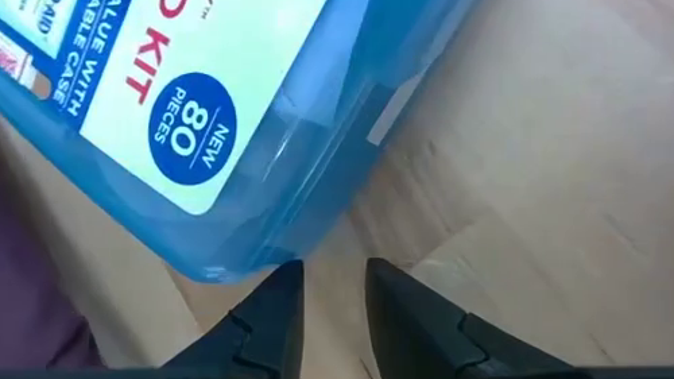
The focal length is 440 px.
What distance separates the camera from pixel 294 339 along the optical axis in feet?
0.249

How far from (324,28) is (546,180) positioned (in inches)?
2.15

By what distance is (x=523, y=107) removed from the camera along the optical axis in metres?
0.096

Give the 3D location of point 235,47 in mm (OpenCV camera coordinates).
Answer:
(-22, -30, 94)

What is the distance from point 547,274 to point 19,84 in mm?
139

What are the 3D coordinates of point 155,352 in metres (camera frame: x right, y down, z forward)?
(-0.058, 0.052, 0.133)

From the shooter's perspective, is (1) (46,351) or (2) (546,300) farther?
(1) (46,351)

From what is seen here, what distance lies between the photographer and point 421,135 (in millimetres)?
104

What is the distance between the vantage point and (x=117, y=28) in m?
0.103

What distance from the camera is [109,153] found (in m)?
0.106

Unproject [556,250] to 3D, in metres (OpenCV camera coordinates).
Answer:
(0.044, 0.012, 0.091)

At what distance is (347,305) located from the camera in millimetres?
108

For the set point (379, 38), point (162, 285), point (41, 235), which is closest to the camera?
point (379, 38)

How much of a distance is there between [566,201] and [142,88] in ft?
0.317

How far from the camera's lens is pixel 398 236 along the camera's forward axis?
0.104m

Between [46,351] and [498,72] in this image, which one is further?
[46,351]

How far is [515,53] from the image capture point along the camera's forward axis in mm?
97

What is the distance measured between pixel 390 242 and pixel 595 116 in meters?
0.049

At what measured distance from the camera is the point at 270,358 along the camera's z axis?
5.9cm

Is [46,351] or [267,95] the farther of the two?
[46,351]

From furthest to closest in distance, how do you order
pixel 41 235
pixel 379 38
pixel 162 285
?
pixel 41 235 → pixel 162 285 → pixel 379 38

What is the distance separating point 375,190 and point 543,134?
38 mm

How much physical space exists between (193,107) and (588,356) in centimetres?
9.7
